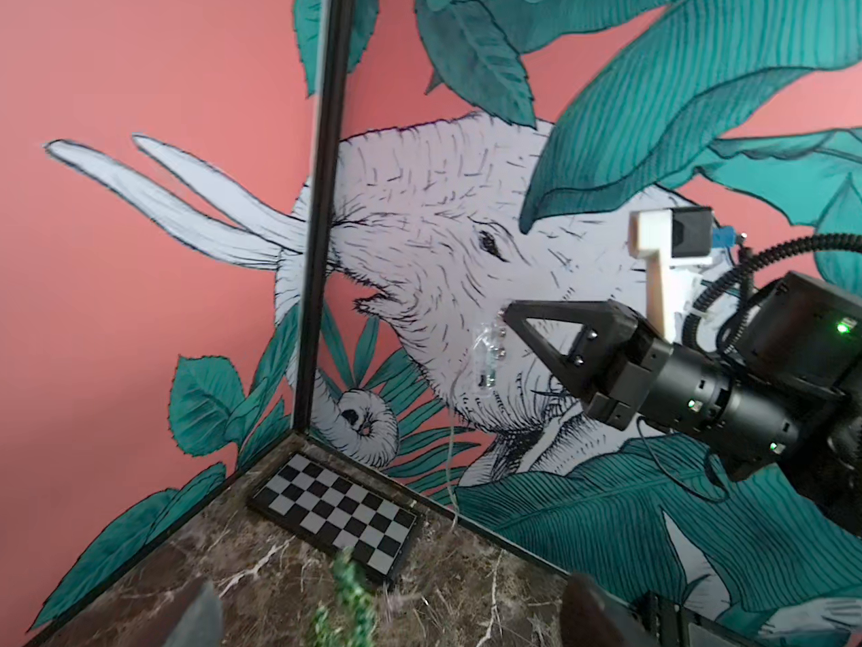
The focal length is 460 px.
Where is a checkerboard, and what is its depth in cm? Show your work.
Position in the image: (328, 510)
Edges: (269, 479), (405, 553)
Apparent size = √((405 − 269)² + (553 − 479)²) = 155 px
Actual size ≈ 27.0 cm
Depth = focal length × actual size ÷ apparent size = 460 × 27.0 ÷ 155 = 80.1 cm
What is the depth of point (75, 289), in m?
0.518
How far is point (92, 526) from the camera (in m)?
0.635
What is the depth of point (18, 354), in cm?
48.4
